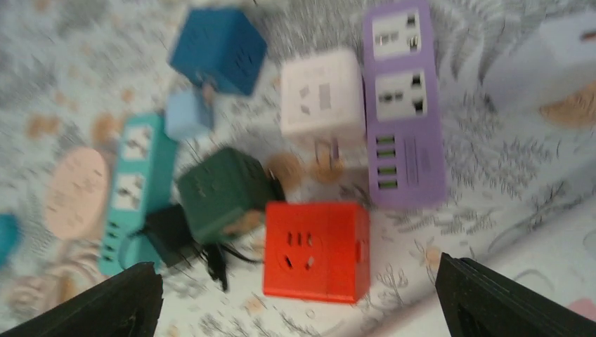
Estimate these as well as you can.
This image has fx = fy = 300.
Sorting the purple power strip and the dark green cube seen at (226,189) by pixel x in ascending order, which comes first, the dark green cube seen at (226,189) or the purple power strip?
the dark green cube
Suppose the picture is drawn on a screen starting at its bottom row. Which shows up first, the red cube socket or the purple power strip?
the red cube socket
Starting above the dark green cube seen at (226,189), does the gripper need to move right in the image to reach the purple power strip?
yes
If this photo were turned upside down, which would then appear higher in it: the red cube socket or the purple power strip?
the red cube socket
